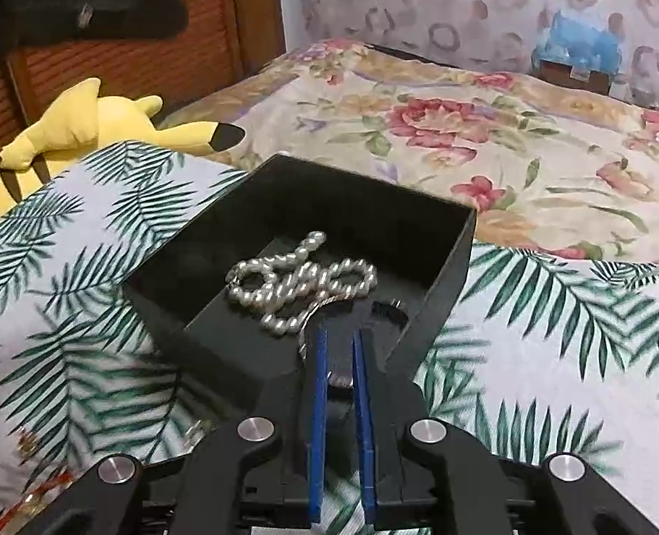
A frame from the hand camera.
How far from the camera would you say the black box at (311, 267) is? 25.1 centimeters.
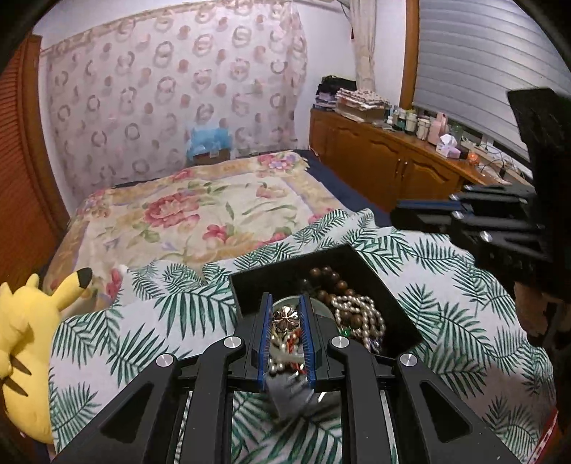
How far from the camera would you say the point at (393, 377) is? 6.0 centimeters.
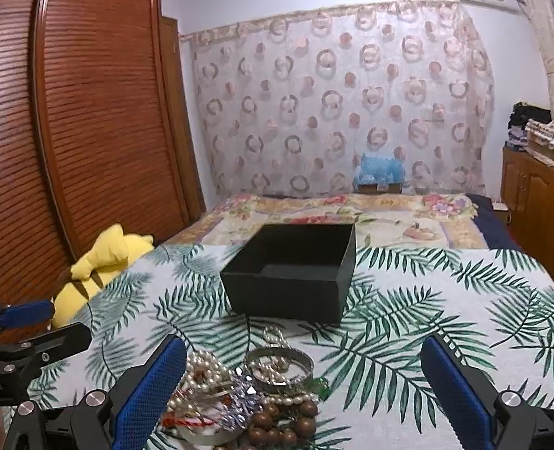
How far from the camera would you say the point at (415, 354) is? 21.8 centimeters.
